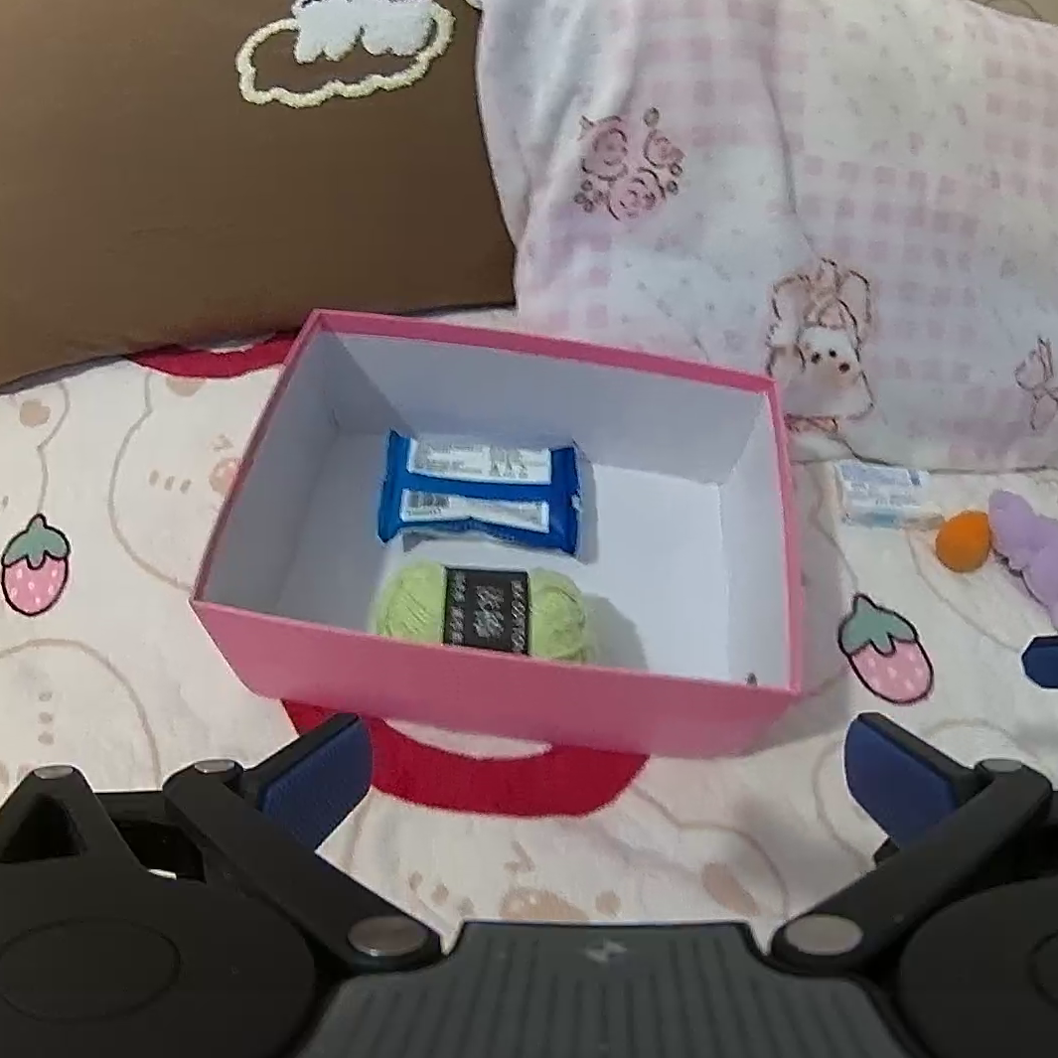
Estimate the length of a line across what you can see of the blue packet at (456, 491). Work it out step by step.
Real size ≈ 12.3 cm
Edges: (383, 486), (579, 500)
Size in the image = √((579 - 383)² + (500 - 486)²) = 196 px
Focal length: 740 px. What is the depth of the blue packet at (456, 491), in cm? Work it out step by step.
Depth = focal length · real size / size in the image = 740 · 12.3 / 196 = 46.4 cm
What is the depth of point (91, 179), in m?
0.396
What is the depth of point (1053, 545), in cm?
48.7
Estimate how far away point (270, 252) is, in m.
0.465
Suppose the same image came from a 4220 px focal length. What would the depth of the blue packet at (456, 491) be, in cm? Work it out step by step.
Depth = focal length · real size / size in the image = 4220 · 12.3 / 196 = 264.8 cm
